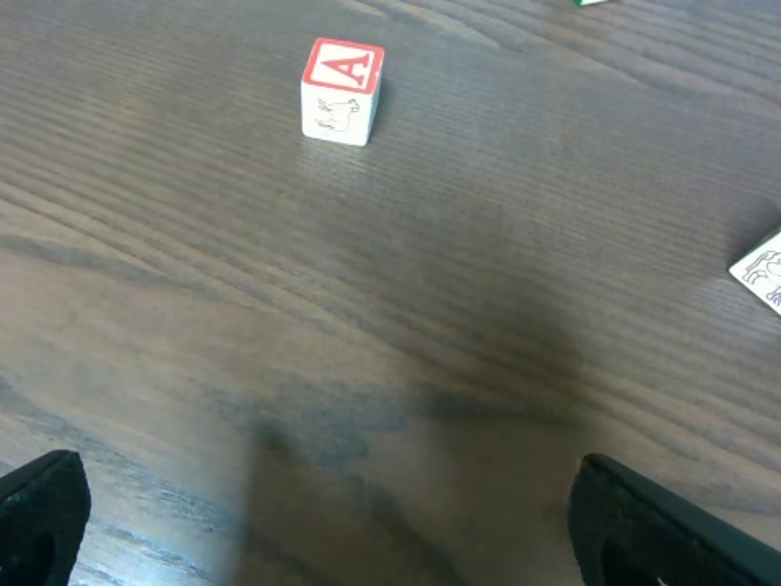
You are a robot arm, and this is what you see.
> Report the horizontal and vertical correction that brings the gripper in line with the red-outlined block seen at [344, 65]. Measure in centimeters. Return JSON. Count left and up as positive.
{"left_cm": -0.9, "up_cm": 6.1}
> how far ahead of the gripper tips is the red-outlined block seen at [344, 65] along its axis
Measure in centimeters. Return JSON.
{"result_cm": 16.9}
